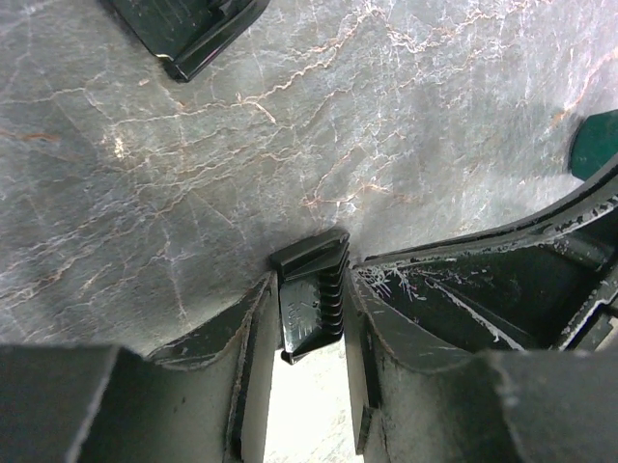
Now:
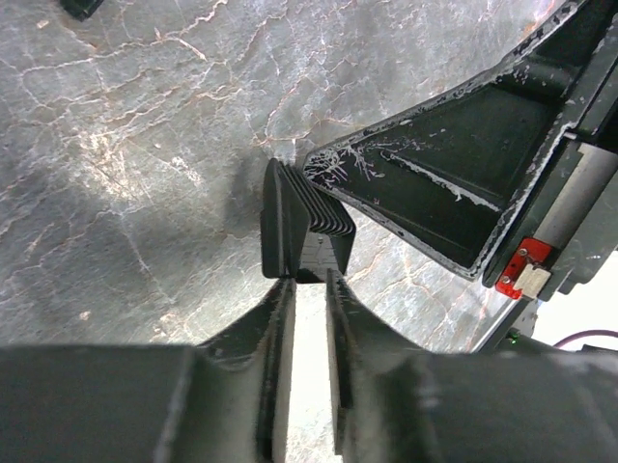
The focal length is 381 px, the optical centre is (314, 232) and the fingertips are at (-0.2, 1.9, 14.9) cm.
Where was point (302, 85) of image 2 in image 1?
[355, 153]
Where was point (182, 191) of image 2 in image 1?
[231, 243]
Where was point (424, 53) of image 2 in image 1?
[465, 132]
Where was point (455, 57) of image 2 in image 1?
[491, 137]
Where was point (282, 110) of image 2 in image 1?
[333, 174]
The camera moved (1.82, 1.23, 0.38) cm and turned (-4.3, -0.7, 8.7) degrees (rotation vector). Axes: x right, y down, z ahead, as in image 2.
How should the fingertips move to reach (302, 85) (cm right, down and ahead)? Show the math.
Same point in image 1: (355, 153)
Lens distortion: small
Corrected for the turn = (355, 153) rotated by (4.3, 0.7, -8.7) degrees = (346, 117)
Parallax in x = 346 − 302 = 44 px
Pixels from centre = 346 − 314 = 32 px
Depth = (focal length × move right − pixels from centre × move ahead) / parallax = (381 × 1.82 − 32 × 0.38) / 44 = (693.42 − 12.16) / 44 = 681.26 / 44 = 15.5 cm
Right of the camera = (x − centre x) × depth / focal length = (302 − 314) × 15.5 / 381 = -0.5 cm
Down from the camera = (y − centre y) × depth / focal length = (85 − 232) × 15.5 / 381 = -6.0 cm
Offset = (right, down, depth) − fingertips = (-0.5, -6.0, 15.5) − (-0.2, 1.9, 14.9) = (-0.3, -7.9, 0.6) cm
Between the fingers? no
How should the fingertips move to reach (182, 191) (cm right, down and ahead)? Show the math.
Same point in image 1: (231, 243)
Lens distortion: small
Corrected for the turn = (231, 243) rotated by (4.3, 0.7, -8.7) degrees = (236, 227)
Parallax in x = 236 − 182 = 54 px
Pixels from centre = 236 − 314 = -78 px
Depth = (focal length × move right − pixels from centre × move ahead) / parallax = (381 × 1.82 − (-78) × 0.38) / 54 = (693.42 − (-29.64)) / 54 = 723.06 / 54 = 13.4 cm
Right of the camera = (x − centre x) × depth / focal length = (182 − 314) × 13.4 / 381 = -4.6 cm
Down from the camera = (y − centre y) × depth / focal length = (191 − 232) × 13.4 / 381 = -1.4 cm
Offset = (right, down, depth) − fingertips = (-4.6, -1.4, 13.4) − (-0.2, 1.9, 14.9) = (-4.4, -3.3, -1.5) cm
Between the fingers? no
